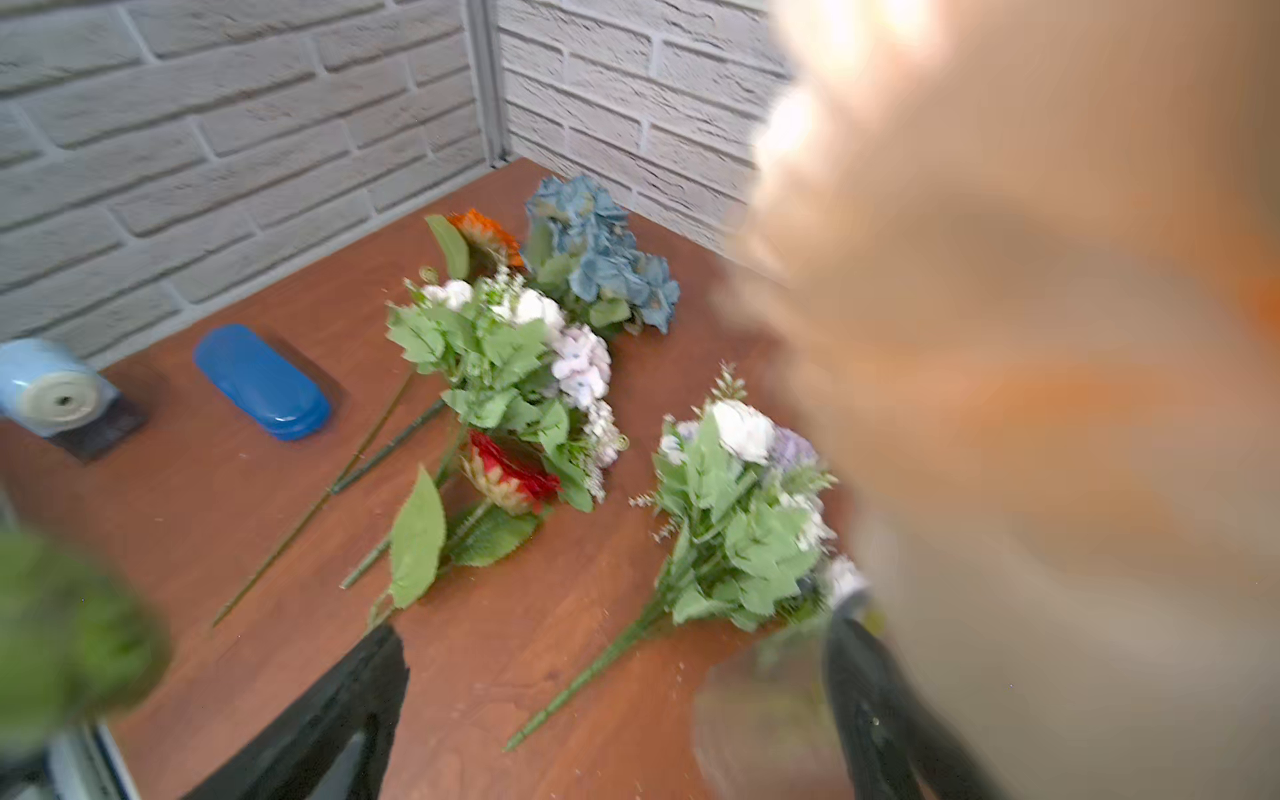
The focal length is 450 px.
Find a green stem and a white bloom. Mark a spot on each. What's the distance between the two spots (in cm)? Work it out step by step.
Green stem: at (655, 609), depth ~ 32.3 cm
White bloom: at (744, 426), depth ~ 32.3 cm
Gap across the image ~ 13.9 cm
Depth gap = 32.3 - 32.3 = 0.0 cm
Distance = sqrt(gap across the image**2 + depth gap**2) = sqrt(13.9**2 + 0.0**2) = 13.9 cm
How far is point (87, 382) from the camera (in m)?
0.38
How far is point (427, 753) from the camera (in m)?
0.29
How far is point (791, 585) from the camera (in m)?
0.30
